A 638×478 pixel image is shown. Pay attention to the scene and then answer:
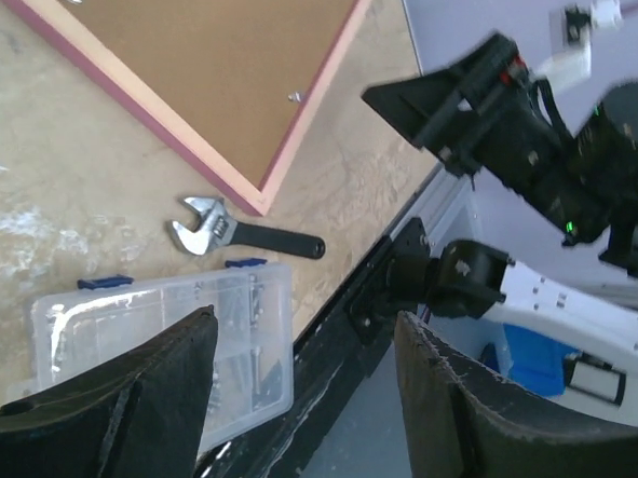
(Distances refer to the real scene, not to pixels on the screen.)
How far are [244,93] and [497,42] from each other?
0.206m

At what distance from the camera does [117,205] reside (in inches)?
13.16

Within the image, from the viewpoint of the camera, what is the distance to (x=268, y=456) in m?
0.460

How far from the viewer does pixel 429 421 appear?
0.094 m

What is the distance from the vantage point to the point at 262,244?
437 mm

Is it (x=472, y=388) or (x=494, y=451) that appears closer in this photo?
(x=494, y=451)

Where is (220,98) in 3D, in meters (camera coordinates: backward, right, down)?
(-0.384, -0.081, -0.115)

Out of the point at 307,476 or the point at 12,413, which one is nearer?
the point at 12,413

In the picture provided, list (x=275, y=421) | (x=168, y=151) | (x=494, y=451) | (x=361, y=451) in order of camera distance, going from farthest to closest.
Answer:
(x=361, y=451), (x=275, y=421), (x=168, y=151), (x=494, y=451)

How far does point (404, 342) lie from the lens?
123 millimetres

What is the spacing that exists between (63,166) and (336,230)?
0.294 m

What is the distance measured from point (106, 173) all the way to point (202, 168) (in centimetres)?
7.5

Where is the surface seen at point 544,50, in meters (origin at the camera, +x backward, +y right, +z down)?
(-0.618, 0.305, -0.256)

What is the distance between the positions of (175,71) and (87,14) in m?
0.067

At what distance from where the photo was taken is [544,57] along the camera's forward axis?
0.623 m

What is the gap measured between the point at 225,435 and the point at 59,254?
181 mm

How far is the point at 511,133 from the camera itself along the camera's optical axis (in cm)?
34.6

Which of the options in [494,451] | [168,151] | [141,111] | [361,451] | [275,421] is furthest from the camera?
[361,451]

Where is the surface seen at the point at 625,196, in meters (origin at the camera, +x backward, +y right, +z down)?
(-0.312, 0.211, -0.029)

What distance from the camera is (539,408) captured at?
0.073 meters

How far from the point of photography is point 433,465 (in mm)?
90

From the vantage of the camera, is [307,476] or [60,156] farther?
[307,476]

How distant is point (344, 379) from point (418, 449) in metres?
0.464
